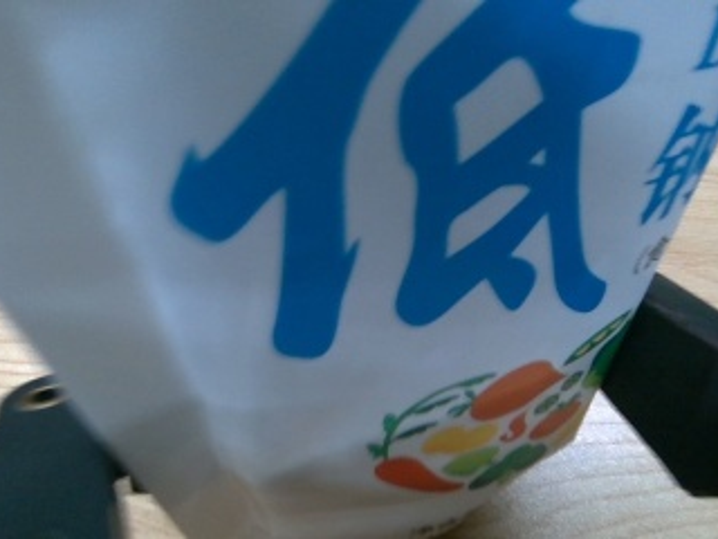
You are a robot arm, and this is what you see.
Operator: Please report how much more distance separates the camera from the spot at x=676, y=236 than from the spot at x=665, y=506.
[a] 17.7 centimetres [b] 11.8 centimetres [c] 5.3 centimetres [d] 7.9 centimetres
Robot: [c] 5.3 centimetres
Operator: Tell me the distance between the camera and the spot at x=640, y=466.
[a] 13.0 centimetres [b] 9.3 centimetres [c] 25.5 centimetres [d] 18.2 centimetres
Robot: [a] 13.0 centimetres
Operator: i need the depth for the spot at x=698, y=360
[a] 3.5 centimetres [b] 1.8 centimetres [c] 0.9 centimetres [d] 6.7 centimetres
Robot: [d] 6.7 centimetres
